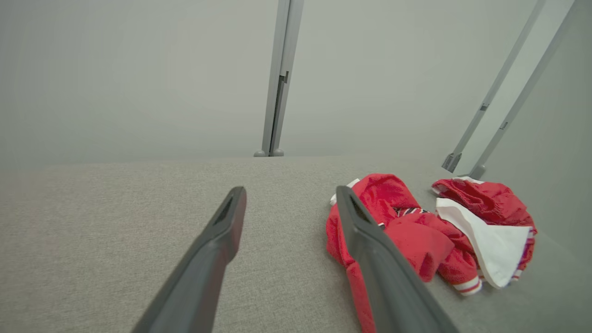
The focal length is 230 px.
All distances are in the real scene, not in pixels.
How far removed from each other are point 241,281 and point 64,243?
7.55 inches

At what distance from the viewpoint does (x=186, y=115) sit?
62.7 centimetres

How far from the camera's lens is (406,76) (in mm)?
827

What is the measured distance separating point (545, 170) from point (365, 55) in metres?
0.848

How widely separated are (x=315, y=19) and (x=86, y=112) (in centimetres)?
63.2

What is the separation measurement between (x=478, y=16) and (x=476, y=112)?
44.8 cm

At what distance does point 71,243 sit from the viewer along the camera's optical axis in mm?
231

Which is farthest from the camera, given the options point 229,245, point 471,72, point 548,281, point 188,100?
point 471,72

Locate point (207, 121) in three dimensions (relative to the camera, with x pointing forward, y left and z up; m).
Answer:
(0.657, 0.254, 0.116)

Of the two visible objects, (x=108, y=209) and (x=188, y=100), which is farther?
(x=188, y=100)

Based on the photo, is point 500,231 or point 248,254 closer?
point 248,254

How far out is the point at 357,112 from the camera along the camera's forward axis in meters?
0.846

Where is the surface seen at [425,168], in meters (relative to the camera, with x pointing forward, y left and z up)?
(0.588, -0.335, -0.016)

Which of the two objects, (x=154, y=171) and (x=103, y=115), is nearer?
(x=154, y=171)

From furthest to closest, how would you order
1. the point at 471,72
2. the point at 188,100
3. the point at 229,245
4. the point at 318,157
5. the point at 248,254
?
the point at 471,72
the point at 188,100
the point at 318,157
the point at 248,254
the point at 229,245

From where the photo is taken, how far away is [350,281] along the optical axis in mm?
213

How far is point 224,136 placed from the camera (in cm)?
70.1

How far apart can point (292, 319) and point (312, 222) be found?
127 mm

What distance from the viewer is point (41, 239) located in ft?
0.750

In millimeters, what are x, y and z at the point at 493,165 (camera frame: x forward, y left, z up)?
(1018, -899, -16)

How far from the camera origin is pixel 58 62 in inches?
18.24

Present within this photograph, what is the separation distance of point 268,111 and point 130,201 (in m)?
0.489

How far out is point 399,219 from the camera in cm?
26.1
